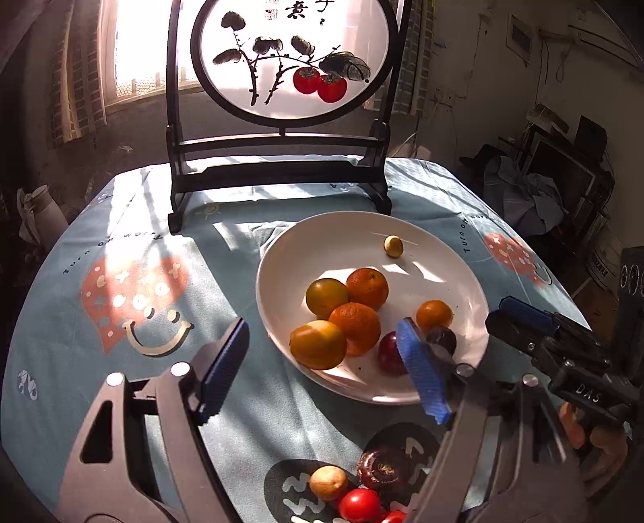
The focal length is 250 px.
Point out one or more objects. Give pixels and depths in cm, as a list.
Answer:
- framed screen [290, 60]: 27.1 cm
- sunlit blue tablecloth [120, 241]: 27.3 cm

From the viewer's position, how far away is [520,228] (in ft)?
2.518

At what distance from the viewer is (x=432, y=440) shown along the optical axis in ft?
0.501

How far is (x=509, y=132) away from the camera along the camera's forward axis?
3.359 feet

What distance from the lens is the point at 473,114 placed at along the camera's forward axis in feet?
3.209

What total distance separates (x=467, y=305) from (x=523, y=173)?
1437 mm

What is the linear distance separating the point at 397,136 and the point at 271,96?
840 mm

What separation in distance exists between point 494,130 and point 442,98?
42.1 cm

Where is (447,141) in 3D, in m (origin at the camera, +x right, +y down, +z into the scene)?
(0.641, -0.582, 1.048)

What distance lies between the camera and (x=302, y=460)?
0.457 ft

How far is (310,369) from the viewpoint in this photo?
16.8cm

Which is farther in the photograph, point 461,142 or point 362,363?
point 461,142

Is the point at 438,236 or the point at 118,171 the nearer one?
the point at 438,236

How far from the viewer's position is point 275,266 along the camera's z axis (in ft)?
0.836

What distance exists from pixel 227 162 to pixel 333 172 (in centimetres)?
23.1

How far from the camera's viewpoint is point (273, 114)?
325 millimetres

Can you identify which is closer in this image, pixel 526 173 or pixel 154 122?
pixel 154 122

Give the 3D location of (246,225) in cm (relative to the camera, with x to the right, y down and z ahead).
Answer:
(-10.4, -4.1, 32.7)
